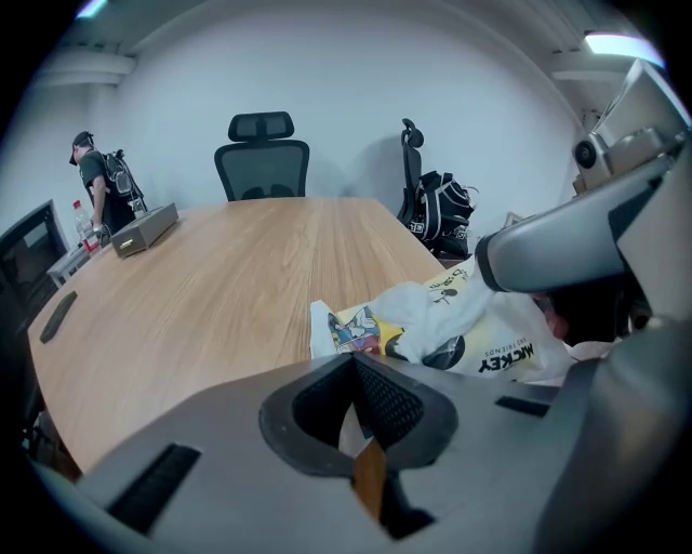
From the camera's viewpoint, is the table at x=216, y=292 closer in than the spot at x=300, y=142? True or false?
True.
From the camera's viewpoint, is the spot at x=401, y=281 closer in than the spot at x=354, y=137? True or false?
True.
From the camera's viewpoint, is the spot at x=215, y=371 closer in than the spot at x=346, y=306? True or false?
True.
